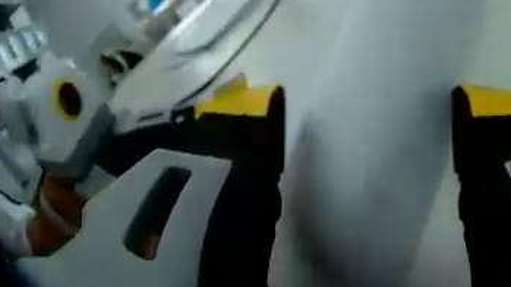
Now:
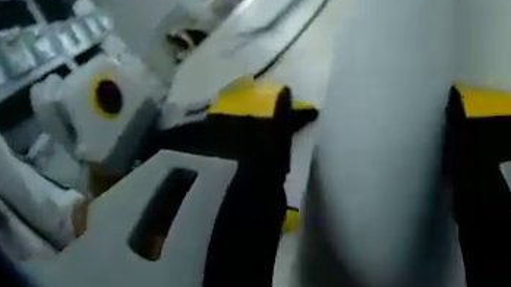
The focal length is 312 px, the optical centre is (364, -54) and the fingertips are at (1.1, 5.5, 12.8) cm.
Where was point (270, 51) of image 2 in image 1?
[208, 70]
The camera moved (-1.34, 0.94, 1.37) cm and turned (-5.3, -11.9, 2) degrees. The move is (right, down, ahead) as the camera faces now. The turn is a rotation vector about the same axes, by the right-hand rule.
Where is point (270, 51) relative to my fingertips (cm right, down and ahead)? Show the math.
Match in image 1: (208, 70)
Lens distortion: too large to triangulate
Estimated depth ≈ 35.3 cm
Right of the camera ≈ -11.6 cm
Down from the camera ≈ 12.9 cm
From the fingertips = (right, down, depth) − fingertips = (-11.6, 12.9, 35.3) − (1.1, 5.5, 12.8) = (-12.7, 7.4, 22.5) cm
If I closed now, would that point be between the fingertips? no
